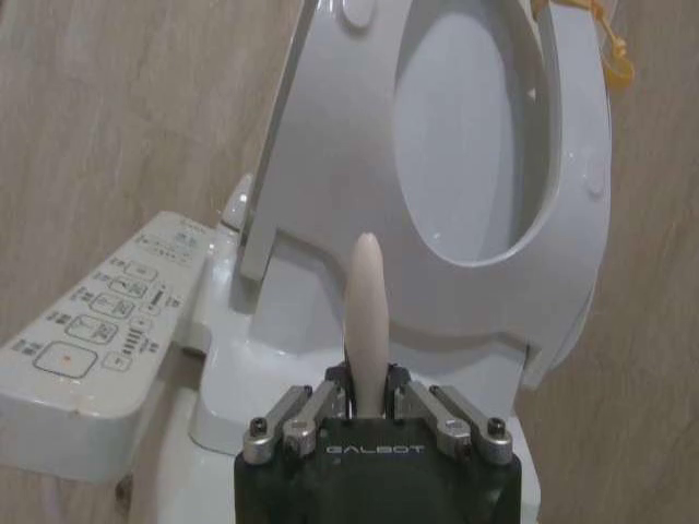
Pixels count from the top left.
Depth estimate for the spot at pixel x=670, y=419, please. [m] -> 0.543m
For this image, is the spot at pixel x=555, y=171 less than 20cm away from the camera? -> no
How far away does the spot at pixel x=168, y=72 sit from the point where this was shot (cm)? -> 57.3cm
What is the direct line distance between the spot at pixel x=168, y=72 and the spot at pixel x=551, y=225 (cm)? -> 58.3cm
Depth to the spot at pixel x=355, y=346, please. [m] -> 0.171m
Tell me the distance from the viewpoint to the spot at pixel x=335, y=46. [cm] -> 29.7cm
